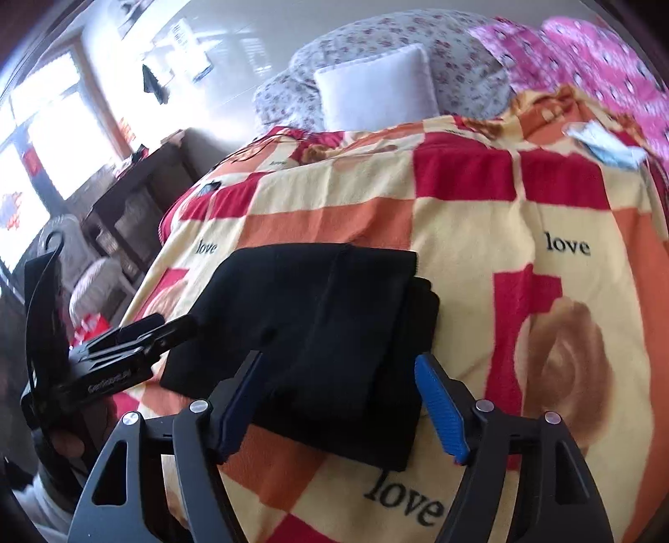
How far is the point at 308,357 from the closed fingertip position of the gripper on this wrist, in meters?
0.025

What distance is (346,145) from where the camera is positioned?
0.648 meters

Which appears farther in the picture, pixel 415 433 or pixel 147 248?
pixel 147 248

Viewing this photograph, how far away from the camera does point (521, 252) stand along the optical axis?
182 mm

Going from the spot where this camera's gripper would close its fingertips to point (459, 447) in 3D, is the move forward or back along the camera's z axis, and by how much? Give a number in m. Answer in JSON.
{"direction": "back", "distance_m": 0.068}

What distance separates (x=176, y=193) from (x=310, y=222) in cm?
219.7

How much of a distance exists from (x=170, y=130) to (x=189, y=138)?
23.4 centimetres

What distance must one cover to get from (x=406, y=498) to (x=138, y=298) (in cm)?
49.2

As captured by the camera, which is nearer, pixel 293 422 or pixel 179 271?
pixel 293 422

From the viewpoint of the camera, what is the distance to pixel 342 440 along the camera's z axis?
0.417ft

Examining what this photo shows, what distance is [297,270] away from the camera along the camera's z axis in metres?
0.186

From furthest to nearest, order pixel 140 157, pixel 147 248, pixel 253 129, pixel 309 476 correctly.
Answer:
pixel 147 248 → pixel 140 157 → pixel 253 129 → pixel 309 476

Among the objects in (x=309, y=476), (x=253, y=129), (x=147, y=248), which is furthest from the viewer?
(x=147, y=248)

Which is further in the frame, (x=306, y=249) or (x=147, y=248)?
(x=147, y=248)

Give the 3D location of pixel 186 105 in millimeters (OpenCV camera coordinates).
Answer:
(-1063, -1259, 1210)

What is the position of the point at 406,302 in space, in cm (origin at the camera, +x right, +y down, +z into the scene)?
(4.2, 1.0, 15.7)

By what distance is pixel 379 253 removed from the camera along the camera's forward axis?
174 mm

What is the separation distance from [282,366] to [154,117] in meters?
2.313

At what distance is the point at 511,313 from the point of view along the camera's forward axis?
6.19 inches

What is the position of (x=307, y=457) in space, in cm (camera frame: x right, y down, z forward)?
(-2.1, 11.2, 14.1)

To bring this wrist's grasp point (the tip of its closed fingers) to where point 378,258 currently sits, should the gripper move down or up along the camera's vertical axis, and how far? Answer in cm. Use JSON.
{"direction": "up", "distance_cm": 5.6}

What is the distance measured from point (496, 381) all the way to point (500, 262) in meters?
0.107

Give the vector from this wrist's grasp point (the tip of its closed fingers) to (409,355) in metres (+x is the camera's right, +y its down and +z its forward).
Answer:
(0.039, 0.003, 0.011)

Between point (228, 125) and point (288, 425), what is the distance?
1749mm

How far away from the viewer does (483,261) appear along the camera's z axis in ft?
0.651

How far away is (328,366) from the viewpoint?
0.137m

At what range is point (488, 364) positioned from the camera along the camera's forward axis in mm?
144
